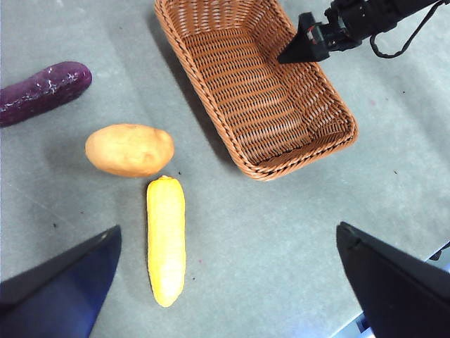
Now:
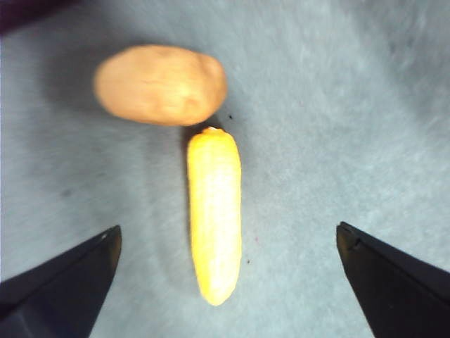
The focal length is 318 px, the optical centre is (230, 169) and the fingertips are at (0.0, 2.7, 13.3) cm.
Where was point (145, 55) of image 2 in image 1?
[118, 128]
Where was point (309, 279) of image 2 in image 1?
[243, 294]
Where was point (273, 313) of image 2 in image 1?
[214, 321]
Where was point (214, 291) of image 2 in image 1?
[164, 291]
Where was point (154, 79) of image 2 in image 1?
[124, 141]
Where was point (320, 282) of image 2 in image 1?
[252, 295]
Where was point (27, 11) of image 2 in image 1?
[41, 105]
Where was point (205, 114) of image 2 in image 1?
[159, 165]
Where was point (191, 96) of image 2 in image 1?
[148, 151]
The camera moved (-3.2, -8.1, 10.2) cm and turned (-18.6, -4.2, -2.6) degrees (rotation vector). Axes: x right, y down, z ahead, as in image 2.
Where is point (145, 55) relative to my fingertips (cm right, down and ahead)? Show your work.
Match in image 1: (118, 128)
Lens distortion: small
With the camera's turn undone = (118, 128) rotated by (18.6, 4.2, 2.6) degrees = (138, 12)
Parallax in y = 12 - 55 = -43 px
Pixels from centre = 12 - 169 = -157 px
Depth = (focal length × move down - pixels from centre × move ahead) / parallax = (318 × (-8.1) - (-157) × 10.2) / (-43) = (-2575.8 - (-1601.4)) / (-43) = -974.4 / (-43) = 22.7 cm
Right of the camera = (x - centre x) × depth / focal length = (145 - 230) × 22.7 / 318 = -6.1 cm
Down from the camera = (y - centre y) × depth / focal length = (55 - 169) × 22.7 / 318 = -8.1 cm
From the fingertips = (right, down, depth) - fingertips = (-6.1, -8.1, 22.7) - (0.0, 2.7, 13.3) = (-6.1, -10.8, 9.4) cm
Between the fingers? no
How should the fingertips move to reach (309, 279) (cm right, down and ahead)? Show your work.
Match in image 1: (243, 294)
Lens distortion: small
With the camera's turn undone = (243, 294) rotated by (18.6, 4.2, 2.6) degrees = (262, 186)
Parallax in y = 186 - 279 = -93 px
Pixels from centre = 186 - 169 = 17 px
Depth = (focal length × move down - pixels from centre × move ahead) / parallax = (318 × (-8.1) - 17 × 10.2) / (-93) = (-2575.8 - 173.4) / (-93) = -2749.2 / (-93) = 29.6 cm
Right of the camera = (x - centre x) × depth / focal length = (309 - 230) × 29.6 / 318 = 7.4 cm
Down from the camera = (y - centre y) × depth / focal length = (279 - 169) × 29.6 / 318 = 10.2 cm
From the fingertips = (right, down, depth) - fingertips = (7.4, 10.2, 29.6) - (0.0, 2.7, 13.3) = (7.4, 7.5, 16.3) cm
Between the fingers? no
